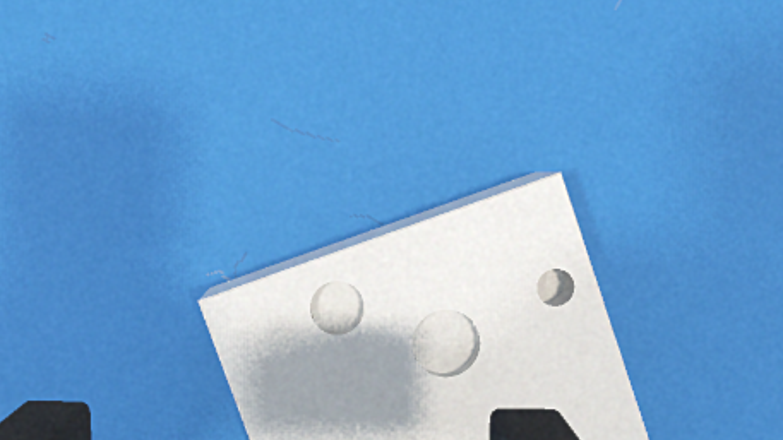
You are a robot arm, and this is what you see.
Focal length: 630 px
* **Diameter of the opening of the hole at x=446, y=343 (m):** 0.017 m
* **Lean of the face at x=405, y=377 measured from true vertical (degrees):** 90 degrees
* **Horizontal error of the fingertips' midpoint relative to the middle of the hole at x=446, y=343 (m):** 0.037 m
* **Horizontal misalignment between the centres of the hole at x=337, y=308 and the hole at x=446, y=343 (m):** 0.029 m
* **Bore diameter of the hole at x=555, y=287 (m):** 0.010 m
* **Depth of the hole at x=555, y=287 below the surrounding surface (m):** 0.006 m
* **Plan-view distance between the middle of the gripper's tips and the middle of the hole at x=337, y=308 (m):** 0.016 m
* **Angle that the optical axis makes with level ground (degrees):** 82 degrees
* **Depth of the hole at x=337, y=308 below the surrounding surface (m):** 0.004 m
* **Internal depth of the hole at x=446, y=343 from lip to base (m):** 0.003 m
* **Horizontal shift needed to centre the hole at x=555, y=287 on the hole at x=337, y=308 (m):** 0.055 m
